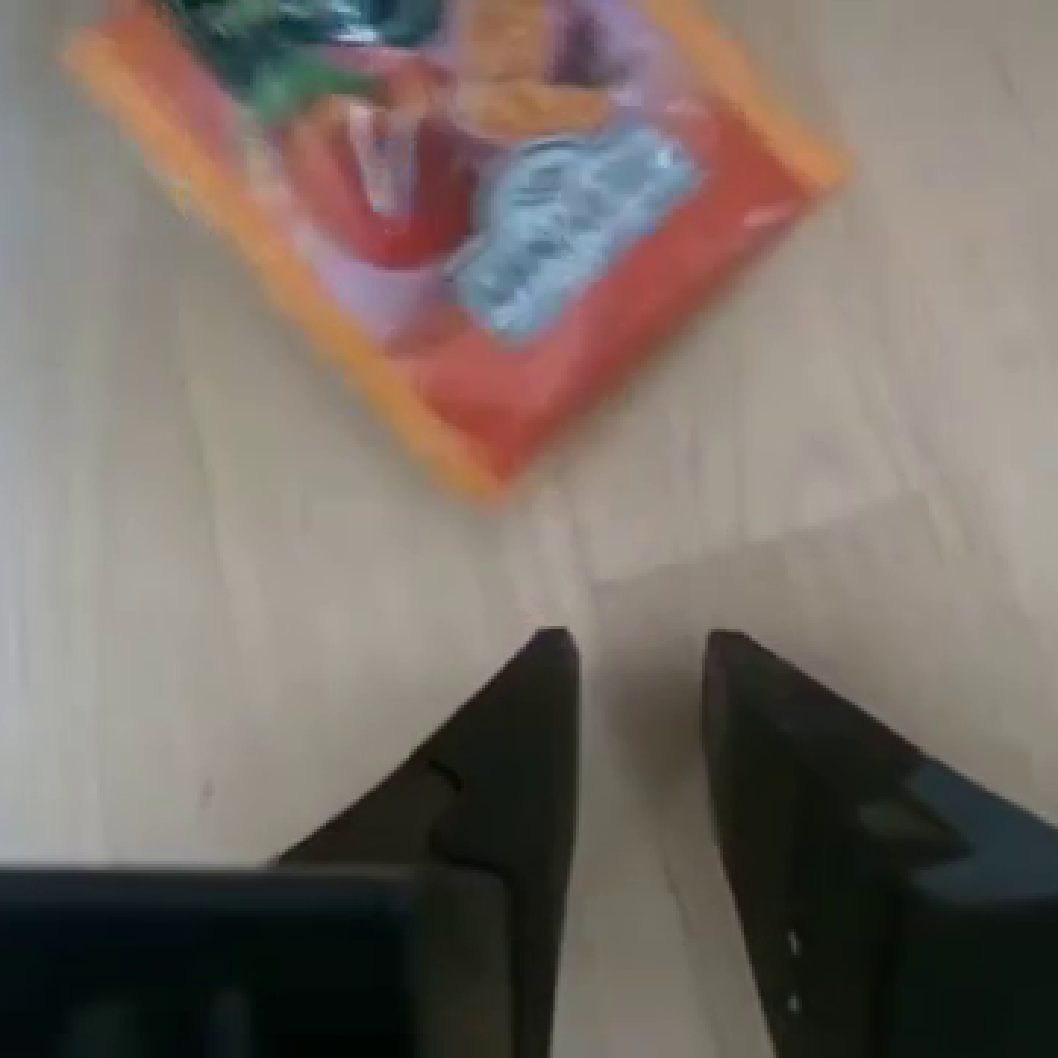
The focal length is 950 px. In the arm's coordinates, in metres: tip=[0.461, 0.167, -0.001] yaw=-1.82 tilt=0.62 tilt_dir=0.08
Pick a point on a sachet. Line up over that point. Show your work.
Sachet: at (459, 189)
Where the gripper would land: (652, 690)
Error right in the image ≈ -0.019 m
Error up in the image ≈ 0.056 m
Image right, in the arm's axes = (cos(yaw), sin(yaw)) = (cos(-1.82), sin(-1.82)) = (-0.247, -0.969)
Image up, in the arm's axes = (-sin(yaw), cos(yaw)) = (0.969, -0.247)
Move = error right * image right + error up * image up = -0.019 * (-0.247, -0.969) + 0.056 * (0.969, -0.247) = (0.059, 0.005) m
Target = tip + move = (0.461, 0.167) + (0.059, 0.005) = (0.520, 0.172) m
Distance to move = sqrt(0.059^2 + 0.005^2) = 0.059 m
Lined up before the move (within 0.02 m)? 0.059 >= 0.02, so no
